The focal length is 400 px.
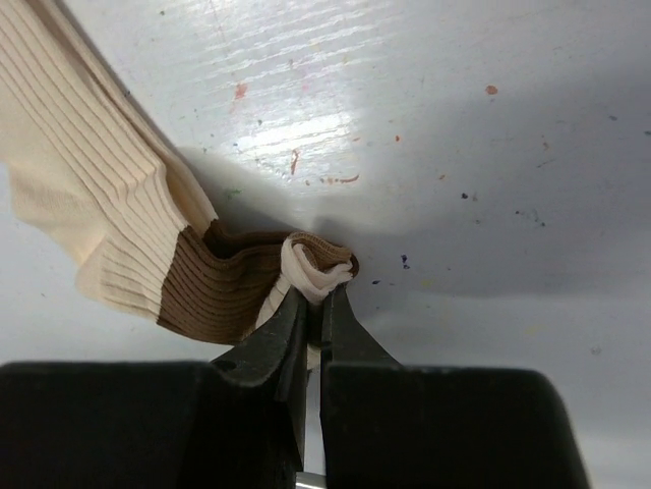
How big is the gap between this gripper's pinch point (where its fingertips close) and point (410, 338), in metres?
0.045

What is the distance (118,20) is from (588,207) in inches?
5.88

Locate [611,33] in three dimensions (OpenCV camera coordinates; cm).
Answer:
(6.2, -4.7, 8.8)

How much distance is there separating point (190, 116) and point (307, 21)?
5.2 centimetres

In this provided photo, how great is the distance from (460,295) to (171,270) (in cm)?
11.3

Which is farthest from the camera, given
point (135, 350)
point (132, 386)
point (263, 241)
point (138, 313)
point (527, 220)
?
point (135, 350)

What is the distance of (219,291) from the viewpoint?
0.162 metres

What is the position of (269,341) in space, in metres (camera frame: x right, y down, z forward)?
(-0.014, 0.022, 0.089)

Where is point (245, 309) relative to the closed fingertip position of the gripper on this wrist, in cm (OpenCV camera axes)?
(-3.1, 0.9, 1.6)

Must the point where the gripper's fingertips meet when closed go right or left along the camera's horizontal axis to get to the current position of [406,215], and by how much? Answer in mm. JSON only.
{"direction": "right", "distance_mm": 29}

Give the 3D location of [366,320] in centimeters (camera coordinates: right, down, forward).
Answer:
(1.4, 3.2, 16.6)

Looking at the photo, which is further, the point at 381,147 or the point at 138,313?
the point at 138,313

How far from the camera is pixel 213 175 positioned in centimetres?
14.5

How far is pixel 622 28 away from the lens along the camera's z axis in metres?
0.087

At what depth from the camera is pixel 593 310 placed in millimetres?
131

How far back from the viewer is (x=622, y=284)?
123 mm

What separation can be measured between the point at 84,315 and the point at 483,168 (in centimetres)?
23.5

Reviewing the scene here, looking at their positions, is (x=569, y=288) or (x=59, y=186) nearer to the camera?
(x=569, y=288)

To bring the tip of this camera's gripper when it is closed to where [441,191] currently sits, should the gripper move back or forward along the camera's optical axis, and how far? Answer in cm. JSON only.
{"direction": "back", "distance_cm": 2.7}

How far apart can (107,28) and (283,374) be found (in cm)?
12.2

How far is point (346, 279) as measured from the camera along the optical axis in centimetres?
14.5

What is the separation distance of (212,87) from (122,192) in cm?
5.9

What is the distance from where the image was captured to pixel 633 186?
10.5cm

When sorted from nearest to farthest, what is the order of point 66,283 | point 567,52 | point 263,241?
1. point 567,52
2. point 263,241
3. point 66,283

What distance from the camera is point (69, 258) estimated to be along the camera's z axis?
0.670ft

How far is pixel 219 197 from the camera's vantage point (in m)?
0.150

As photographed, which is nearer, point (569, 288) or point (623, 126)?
point (623, 126)
